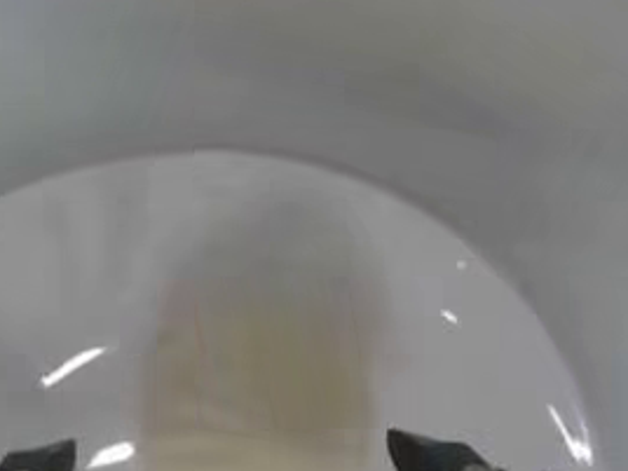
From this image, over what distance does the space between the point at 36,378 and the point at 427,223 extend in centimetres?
13.9

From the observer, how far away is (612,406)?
32.6 centimetres

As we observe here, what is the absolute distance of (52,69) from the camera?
24.4 centimetres

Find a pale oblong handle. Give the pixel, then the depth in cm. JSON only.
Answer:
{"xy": [265, 357], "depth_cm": 26.4}

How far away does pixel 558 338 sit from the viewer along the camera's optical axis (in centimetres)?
31.7

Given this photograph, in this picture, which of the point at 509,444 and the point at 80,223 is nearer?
the point at 80,223

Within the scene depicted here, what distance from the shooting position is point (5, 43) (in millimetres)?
239

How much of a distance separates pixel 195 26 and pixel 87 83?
4.2 cm

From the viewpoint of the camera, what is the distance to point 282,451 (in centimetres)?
26.7

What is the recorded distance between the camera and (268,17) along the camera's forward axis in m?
0.274

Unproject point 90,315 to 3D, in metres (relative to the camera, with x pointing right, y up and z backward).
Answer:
(-0.071, -0.025, -0.238)

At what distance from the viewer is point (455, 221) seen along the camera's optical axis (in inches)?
11.84

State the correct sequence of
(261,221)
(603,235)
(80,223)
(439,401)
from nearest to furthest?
(80,223) < (261,221) < (439,401) < (603,235)

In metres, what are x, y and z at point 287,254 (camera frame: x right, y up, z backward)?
(-0.010, -0.006, -0.260)

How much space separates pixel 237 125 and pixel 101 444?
0.117m

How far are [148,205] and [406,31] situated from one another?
12.2 centimetres

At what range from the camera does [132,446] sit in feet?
0.808
